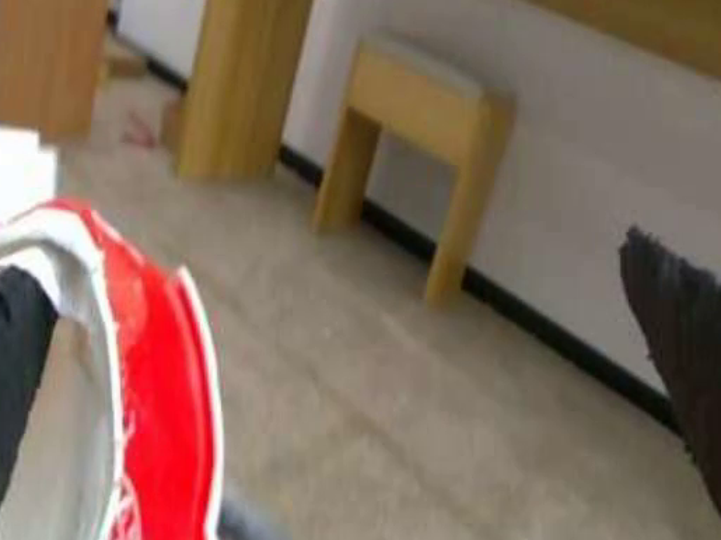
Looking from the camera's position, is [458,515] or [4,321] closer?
[4,321]

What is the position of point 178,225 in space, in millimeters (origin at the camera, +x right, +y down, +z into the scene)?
(-417, -76, 1527)

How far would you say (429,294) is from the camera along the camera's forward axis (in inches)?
67.21

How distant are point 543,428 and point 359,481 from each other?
526 millimetres

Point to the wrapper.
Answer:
(144, 490)

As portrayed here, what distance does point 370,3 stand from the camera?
200.6 cm

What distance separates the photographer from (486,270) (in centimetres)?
186.6

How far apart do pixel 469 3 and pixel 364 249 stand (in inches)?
22.17

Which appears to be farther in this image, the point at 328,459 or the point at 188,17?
the point at 188,17

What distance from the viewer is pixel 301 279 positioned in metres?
1.55

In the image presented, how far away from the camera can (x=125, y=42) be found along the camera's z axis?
2.57 m

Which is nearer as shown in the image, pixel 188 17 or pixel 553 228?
pixel 553 228

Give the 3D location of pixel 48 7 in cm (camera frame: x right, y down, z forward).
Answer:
(-73.6, -46.5, 154.2)

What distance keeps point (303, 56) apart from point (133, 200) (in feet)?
2.57

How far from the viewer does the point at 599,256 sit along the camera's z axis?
172.0 centimetres

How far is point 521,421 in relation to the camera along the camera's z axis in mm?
1396

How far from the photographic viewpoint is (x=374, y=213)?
2.03 m

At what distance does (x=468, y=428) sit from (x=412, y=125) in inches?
24.04
